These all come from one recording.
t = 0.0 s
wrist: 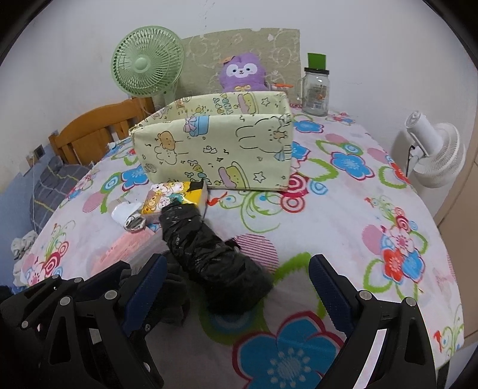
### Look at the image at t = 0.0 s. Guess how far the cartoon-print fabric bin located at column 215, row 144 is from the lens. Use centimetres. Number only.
18.8

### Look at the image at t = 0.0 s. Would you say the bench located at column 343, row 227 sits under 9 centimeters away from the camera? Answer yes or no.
no

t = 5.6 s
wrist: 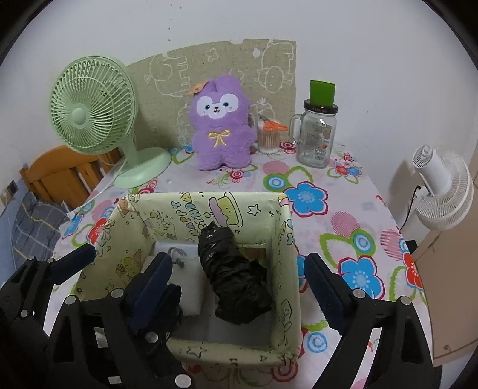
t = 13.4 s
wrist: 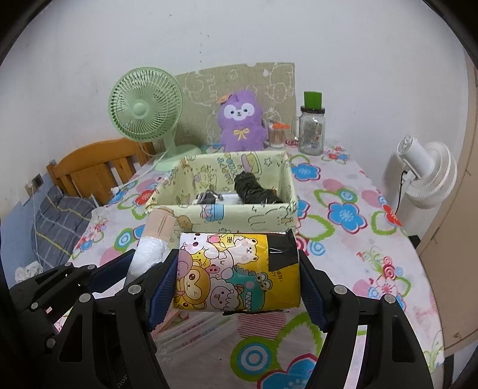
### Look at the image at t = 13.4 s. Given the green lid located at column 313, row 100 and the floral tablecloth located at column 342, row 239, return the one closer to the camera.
floral tablecloth

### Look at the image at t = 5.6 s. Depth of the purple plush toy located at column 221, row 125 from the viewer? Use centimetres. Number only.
34.9

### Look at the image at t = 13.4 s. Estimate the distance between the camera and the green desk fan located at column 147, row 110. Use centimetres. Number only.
37.7

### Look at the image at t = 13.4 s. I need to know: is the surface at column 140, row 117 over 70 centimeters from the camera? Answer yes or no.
no

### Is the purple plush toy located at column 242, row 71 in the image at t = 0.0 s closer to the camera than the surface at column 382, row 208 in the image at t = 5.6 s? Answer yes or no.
no

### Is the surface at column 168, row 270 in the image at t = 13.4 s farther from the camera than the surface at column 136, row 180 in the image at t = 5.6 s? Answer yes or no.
no

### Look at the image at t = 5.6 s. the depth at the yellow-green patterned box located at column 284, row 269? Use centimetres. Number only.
13.3

